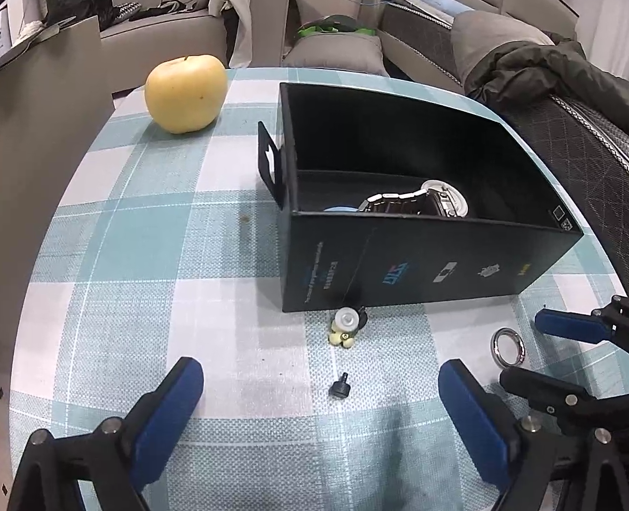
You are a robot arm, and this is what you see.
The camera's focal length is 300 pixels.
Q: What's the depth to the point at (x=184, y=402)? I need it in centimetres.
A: 9.2 cm
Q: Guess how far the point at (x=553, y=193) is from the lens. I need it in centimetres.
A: 14.3 cm
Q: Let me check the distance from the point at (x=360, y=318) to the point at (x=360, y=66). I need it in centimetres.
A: 132.0 cm
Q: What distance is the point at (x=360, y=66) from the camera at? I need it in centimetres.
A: 111.7 cm
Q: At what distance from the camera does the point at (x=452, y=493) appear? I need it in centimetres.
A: 9.9 cm
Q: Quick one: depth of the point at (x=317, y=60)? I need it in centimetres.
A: 111.5 cm
